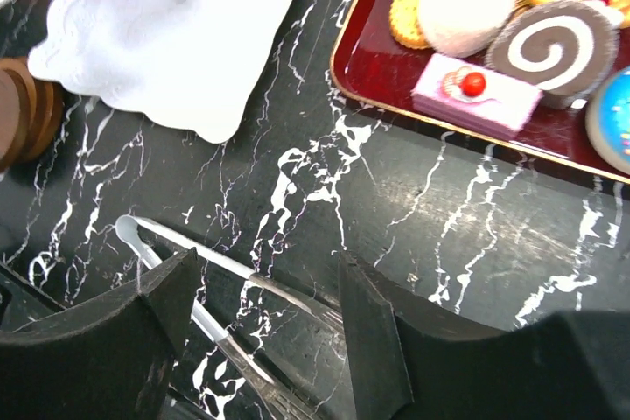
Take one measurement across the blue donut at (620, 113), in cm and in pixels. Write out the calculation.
Physical span ≈ 5.4 cm
Opposite edges: (620, 72), (620, 170)
Apparent span = 170 − 72 = 98 px
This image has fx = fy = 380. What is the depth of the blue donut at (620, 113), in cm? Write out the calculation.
Distance = focal length × physical span / apparent span = 380 × 5.4 / 98 = 20.9 cm
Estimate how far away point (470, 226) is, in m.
0.248
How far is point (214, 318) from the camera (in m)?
0.299
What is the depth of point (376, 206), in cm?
26.9
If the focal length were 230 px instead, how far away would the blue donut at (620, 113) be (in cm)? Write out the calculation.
Distance = focal length × physical span / apparent span = 230 × 5.4 / 98 = 12.7 cm
